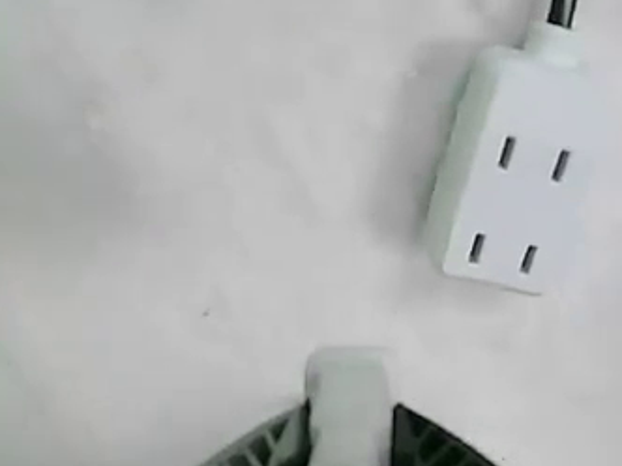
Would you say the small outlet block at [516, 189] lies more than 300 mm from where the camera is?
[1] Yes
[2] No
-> 2
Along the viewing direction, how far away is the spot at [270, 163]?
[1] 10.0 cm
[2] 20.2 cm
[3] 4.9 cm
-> 2
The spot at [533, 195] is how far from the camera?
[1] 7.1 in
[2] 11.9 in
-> 1
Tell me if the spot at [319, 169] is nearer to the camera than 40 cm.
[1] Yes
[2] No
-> 1
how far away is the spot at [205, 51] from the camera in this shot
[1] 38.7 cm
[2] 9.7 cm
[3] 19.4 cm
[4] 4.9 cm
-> 3
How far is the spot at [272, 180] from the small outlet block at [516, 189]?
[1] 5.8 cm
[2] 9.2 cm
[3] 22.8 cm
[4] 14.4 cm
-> 1
